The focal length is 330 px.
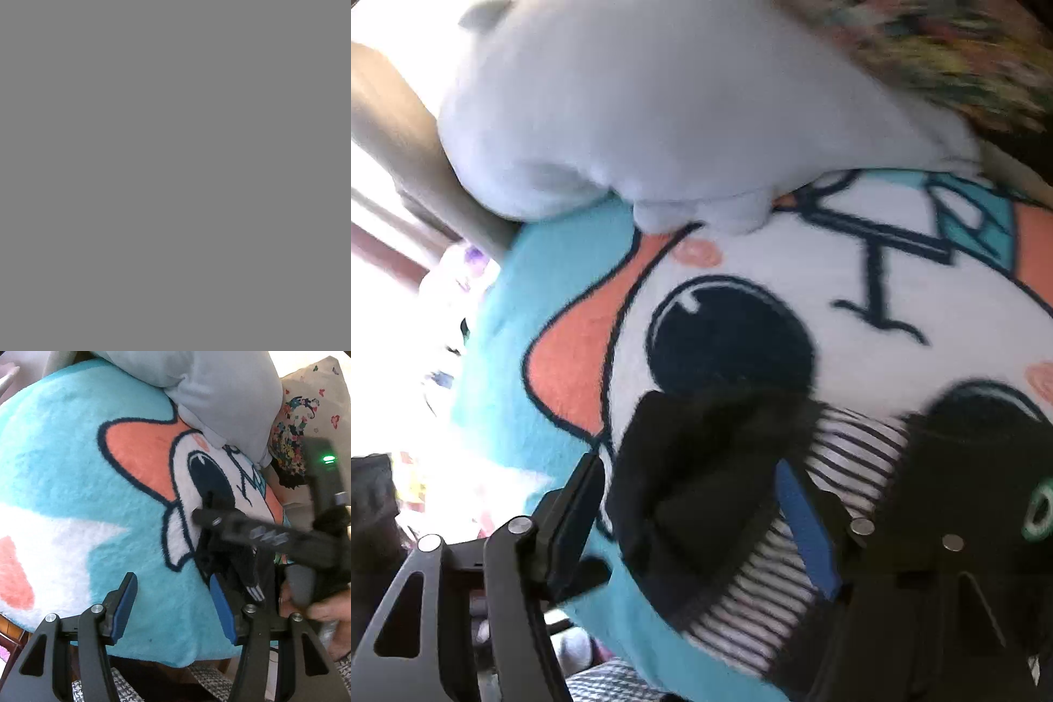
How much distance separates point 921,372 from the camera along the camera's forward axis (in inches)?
5.25

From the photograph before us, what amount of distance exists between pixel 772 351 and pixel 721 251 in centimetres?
7.1

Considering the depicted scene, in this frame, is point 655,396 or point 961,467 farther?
point 655,396

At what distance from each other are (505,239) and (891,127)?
1.129 feet

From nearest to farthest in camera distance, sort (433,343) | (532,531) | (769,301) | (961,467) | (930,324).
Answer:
1. (532,531)
2. (961,467)
3. (930,324)
4. (769,301)
5. (433,343)

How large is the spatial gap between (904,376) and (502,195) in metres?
0.30

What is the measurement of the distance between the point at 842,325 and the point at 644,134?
0.466 ft

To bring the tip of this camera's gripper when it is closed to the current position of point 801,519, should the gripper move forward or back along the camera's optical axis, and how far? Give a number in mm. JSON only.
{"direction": "back", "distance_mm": 42}

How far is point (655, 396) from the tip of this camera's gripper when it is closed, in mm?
54

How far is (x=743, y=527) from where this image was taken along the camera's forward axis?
126 millimetres

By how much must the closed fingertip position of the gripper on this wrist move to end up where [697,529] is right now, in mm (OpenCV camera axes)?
(2, 34, 3)

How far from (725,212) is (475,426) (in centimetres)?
25.7

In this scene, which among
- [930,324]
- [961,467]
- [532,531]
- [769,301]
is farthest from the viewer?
[769,301]

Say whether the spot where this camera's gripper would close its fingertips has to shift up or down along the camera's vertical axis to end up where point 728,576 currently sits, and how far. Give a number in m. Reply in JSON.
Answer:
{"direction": "down", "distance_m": 0.050}

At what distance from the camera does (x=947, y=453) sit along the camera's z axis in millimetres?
113

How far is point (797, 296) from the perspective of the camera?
0.17 metres

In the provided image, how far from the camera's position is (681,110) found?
13.3 cm

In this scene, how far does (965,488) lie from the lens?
103 millimetres

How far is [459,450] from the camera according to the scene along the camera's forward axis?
235mm

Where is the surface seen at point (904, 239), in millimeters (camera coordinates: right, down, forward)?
(112, -63, 152)

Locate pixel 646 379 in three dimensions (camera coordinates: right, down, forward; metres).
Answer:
(-0.031, 0.016, 0.183)

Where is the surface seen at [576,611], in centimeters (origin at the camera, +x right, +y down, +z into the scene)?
(-7.3, 15.3, 14.1)

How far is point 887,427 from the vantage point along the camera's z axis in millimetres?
127

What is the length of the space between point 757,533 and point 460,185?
354 mm

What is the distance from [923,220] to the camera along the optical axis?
0.488 ft

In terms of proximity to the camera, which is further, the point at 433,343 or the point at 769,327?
the point at 433,343

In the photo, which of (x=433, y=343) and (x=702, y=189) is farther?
(x=433, y=343)
